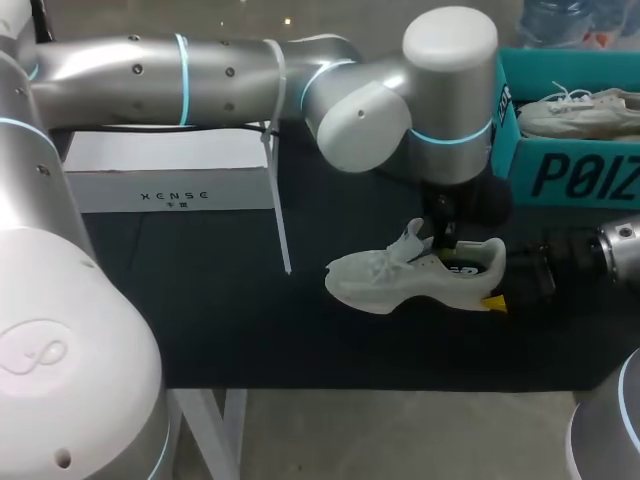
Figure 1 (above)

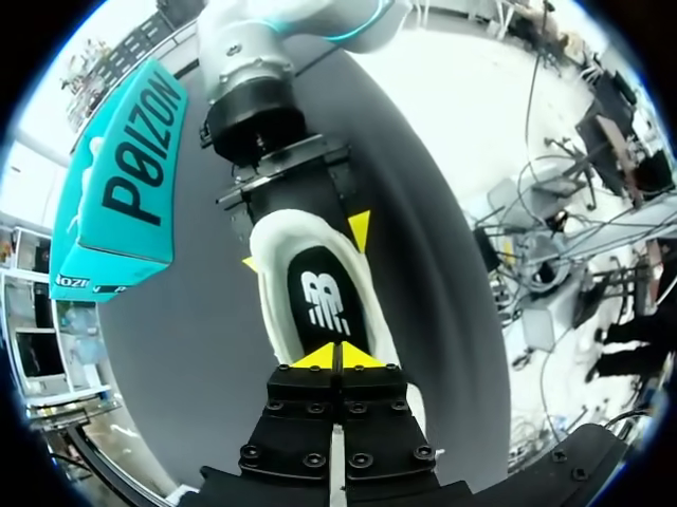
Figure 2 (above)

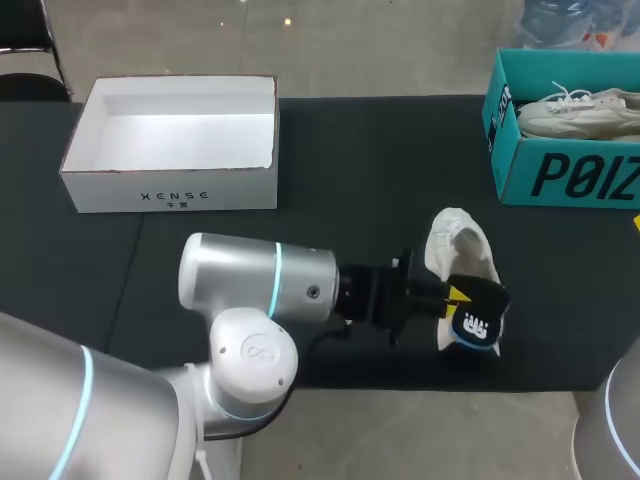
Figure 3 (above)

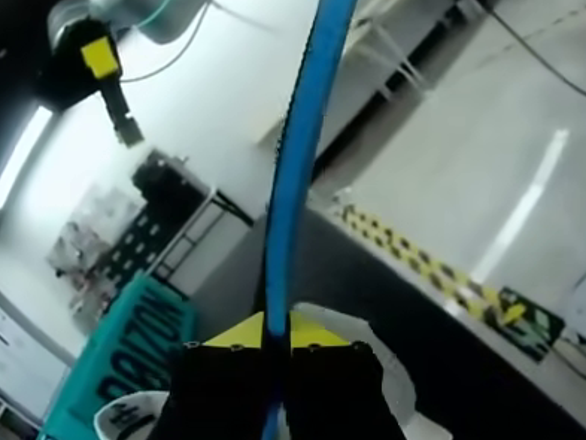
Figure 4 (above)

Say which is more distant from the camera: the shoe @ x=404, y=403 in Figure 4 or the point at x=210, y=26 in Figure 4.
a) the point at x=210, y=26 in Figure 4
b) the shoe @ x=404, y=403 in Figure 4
a

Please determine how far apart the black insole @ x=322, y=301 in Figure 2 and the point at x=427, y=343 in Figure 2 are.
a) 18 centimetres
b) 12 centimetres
b

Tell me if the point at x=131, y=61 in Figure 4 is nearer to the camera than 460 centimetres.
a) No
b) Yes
b

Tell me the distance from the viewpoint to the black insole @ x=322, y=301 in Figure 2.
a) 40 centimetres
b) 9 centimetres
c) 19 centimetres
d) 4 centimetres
c

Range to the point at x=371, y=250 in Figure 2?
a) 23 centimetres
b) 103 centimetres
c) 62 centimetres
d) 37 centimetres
a

